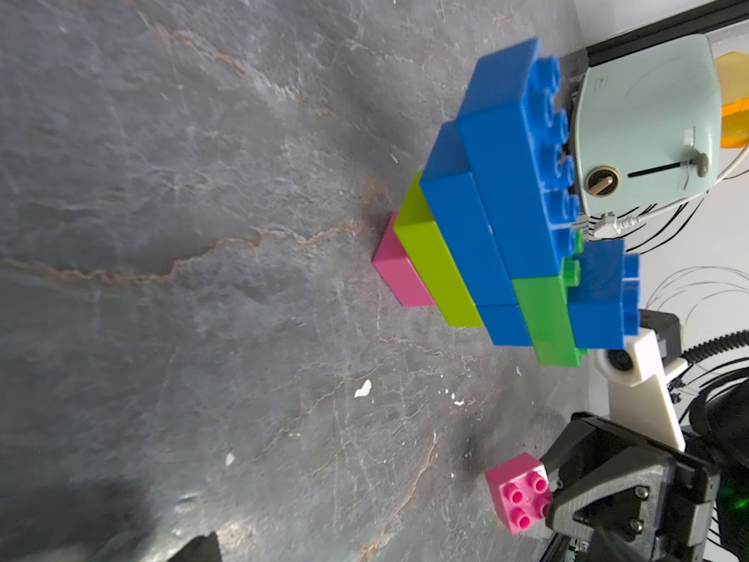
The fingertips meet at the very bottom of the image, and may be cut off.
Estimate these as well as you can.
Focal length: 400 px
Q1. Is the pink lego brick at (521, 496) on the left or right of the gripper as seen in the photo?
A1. right

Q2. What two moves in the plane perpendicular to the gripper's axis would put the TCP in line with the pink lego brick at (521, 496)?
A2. 2.8 in right, then 4.0 in down

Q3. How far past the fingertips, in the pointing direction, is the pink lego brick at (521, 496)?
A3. 4.1 in

